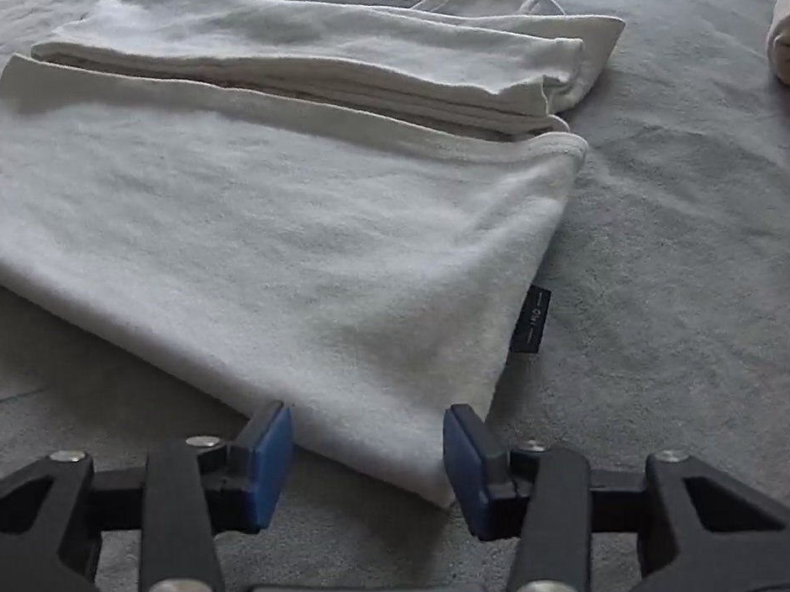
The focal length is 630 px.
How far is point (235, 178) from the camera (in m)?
0.262
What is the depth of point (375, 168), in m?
0.257
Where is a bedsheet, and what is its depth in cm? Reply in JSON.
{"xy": [787, 293], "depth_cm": 19.9}
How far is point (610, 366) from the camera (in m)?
0.188
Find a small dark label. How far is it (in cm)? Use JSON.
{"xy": [529, 327], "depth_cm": 19.2}
